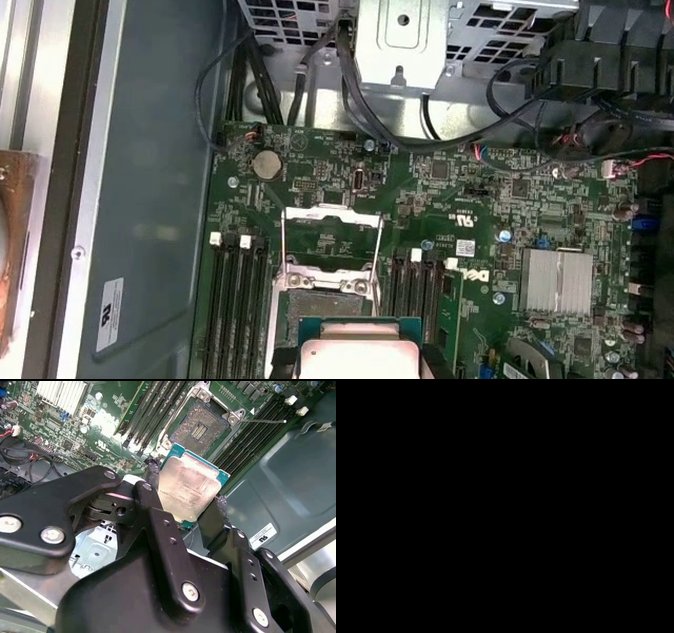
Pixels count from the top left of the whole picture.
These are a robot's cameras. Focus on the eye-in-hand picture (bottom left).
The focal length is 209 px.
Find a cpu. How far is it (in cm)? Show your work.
Position in the image: (191, 494)
Edge pixels: (159, 471), (210, 502)
Span in pixels = sqrt((210 - 159)^2 + (502 - 471)^2) = 60 px
Physical span: about 4.3 cm
Depth = focal length * physical span / span in pixels = 209 * 4.3 / 60 = 15.0 cm
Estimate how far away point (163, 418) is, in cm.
25.2
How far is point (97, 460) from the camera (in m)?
0.29
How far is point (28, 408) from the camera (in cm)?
25.1
